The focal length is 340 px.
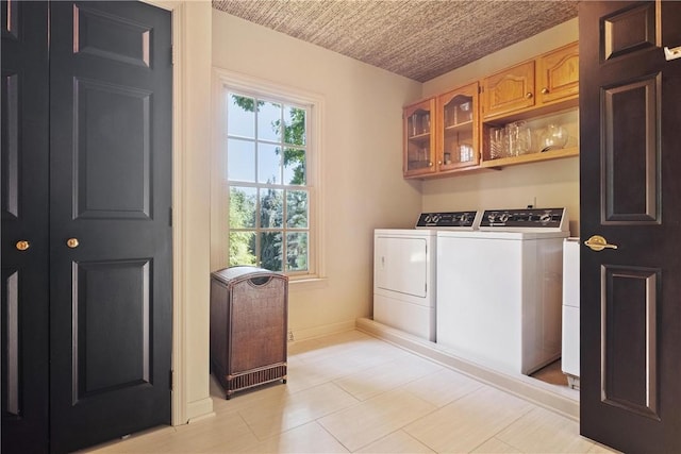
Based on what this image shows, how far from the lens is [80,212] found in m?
1.58

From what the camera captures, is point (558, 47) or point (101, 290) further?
point (558, 47)

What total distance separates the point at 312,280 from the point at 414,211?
1487 millimetres

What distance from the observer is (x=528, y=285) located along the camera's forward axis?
2.31m

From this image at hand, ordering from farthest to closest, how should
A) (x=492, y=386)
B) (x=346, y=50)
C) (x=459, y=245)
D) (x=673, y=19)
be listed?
1. (x=346, y=50)
2. (x=459, y=245)
3. (x=492, y=386)
4. (x=673, y=19)

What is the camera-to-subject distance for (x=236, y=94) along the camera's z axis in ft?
9.25

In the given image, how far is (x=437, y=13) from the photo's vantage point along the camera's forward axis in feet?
8.54

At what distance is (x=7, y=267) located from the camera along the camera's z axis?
1433 mm

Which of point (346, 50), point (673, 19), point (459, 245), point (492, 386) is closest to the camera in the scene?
point (673, 19)

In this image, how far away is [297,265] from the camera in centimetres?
314

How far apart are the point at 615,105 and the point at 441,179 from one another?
6.99 feet

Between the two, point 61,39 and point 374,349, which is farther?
point 374,349

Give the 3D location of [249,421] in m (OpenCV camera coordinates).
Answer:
(-0.49, 1.04, 1.85)

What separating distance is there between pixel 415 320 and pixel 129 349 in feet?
7.00

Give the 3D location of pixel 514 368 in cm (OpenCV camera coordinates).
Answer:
(117, 95, 231)

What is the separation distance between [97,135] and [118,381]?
1.18m

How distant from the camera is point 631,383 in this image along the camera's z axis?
1.58 metres

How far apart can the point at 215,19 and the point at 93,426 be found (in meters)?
2.73

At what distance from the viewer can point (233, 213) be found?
2.79 m

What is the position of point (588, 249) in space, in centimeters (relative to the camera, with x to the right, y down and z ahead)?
(124, 11, 172)

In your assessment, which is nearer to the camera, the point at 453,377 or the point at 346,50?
the point at 453,377

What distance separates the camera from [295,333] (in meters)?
3.06

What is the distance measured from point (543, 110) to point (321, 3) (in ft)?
6.18
